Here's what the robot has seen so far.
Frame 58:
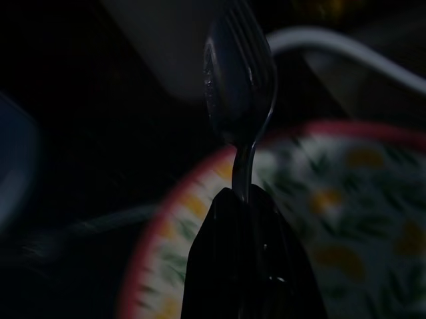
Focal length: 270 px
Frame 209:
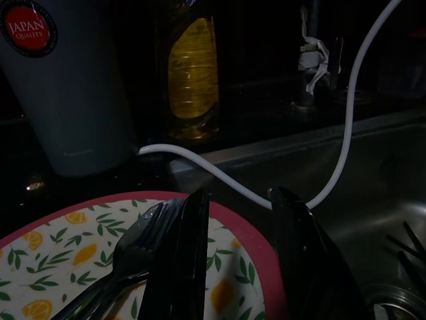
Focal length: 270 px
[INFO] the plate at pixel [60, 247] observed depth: 8 inches
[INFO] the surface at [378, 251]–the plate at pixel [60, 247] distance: 19 inches
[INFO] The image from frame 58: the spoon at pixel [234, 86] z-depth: 4 inches
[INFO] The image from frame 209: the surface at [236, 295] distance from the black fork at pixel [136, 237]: 3 inches
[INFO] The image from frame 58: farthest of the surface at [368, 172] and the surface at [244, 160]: the surface at [368, 172]
